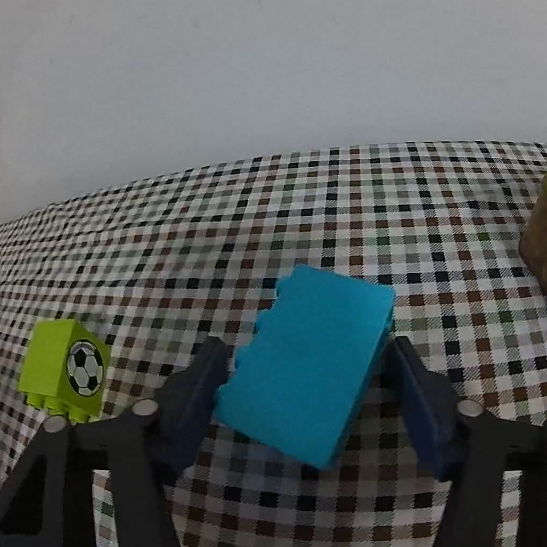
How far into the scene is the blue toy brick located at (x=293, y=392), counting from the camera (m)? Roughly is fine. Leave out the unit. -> 0.10
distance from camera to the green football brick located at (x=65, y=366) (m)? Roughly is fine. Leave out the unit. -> 0.12
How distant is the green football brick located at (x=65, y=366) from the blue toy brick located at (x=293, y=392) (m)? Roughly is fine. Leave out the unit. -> 0.11
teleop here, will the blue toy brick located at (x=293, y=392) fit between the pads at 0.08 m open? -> Yep
